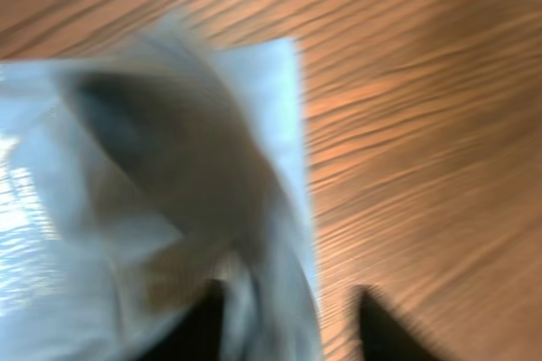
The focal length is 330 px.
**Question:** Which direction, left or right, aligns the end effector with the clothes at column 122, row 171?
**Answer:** left

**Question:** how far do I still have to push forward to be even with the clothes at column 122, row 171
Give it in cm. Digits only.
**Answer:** 10.6

